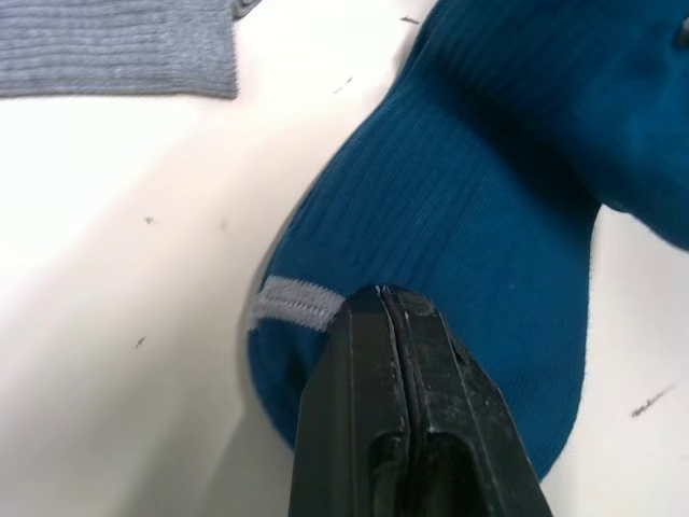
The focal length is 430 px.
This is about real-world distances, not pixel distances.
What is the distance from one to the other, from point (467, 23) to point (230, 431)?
11.1 centimetres

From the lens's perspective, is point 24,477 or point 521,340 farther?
point 521,340

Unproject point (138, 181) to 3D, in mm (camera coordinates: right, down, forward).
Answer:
(-52, -20, 107)

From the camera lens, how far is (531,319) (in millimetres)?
110

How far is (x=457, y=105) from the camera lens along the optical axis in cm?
11.9

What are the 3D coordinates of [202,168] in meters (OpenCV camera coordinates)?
(-0.038, -0.024, 0.113)

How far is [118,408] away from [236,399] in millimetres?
24

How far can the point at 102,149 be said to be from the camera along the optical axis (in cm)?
10.8

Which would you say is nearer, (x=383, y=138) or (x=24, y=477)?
(x=24, y=477)

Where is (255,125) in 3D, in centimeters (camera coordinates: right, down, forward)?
(-2.5, -3.8, 12.2)

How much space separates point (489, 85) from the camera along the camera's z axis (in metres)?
0.11

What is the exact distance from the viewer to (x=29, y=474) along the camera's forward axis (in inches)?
3.14

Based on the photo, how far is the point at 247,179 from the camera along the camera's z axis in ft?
0.38

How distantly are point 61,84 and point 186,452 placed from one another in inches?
3.80

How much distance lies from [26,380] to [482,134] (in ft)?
0.41

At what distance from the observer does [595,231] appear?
0.13 meters

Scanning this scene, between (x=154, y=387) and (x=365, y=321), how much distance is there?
0.05 metres

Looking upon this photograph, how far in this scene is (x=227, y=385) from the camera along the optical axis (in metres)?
0.09

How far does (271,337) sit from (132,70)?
0.08m

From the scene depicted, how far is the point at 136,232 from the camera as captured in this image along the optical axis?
0.335 ft

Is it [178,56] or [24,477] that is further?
[178,56]
